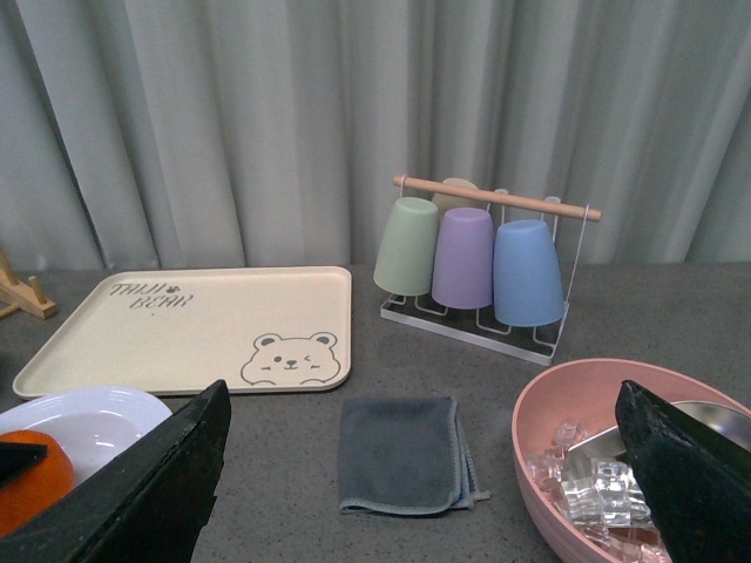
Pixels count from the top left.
The pink bowl near column 577, row 389 - right of the hand or not? Answer yes or no.
yes
Compute the up-down displacement of the orange near column 45, row 483 from the gripper's pointing axis in the gripper's frame. Use m.
Relative to where the jaws point in the wrist view, the orange near column 45, row 483 is 0.246 m down.
How far should I advance the hand so its fingertips are level with the orange near column 45, row 483? Use m.
The remaining forward travel before the fingers are even with the orange near column 45, row 483 is 0.160 m.
What's the forward offset of the pink bowl near column 577, row 389 from the fingertips along the tool axis? Use m.
The approach-axis offset between the TCP and the pink bowl near column 577, row 389 is 0.243 m.
